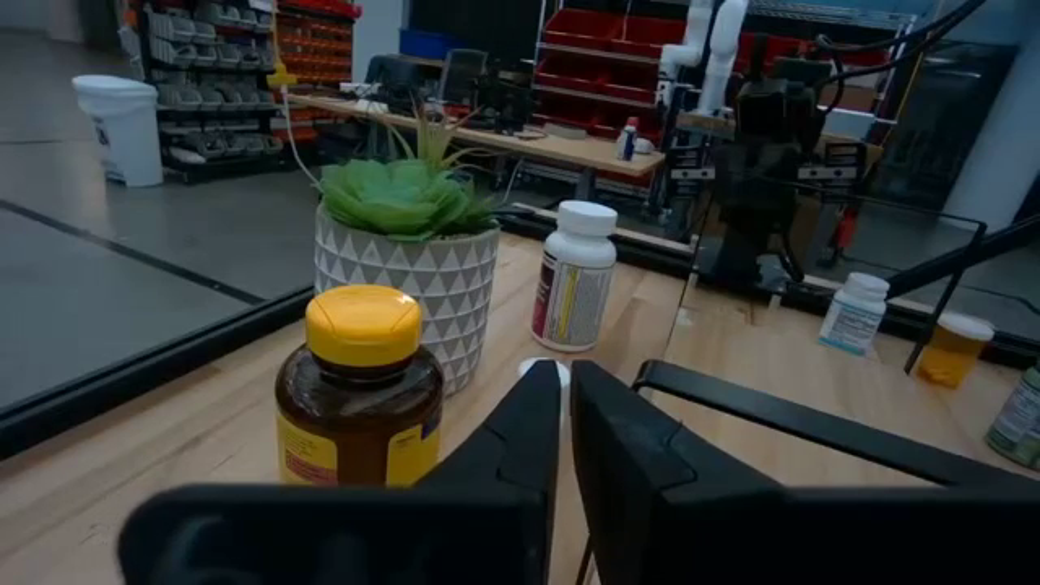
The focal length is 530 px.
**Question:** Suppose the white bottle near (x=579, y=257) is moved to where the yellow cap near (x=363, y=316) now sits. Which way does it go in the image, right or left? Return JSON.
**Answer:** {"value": "left"}

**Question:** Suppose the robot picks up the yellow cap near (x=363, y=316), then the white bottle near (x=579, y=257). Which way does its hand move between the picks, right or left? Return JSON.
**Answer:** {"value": "right"}

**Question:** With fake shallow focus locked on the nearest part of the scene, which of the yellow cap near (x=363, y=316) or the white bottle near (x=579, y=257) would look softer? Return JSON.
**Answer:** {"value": "the white bottle"}

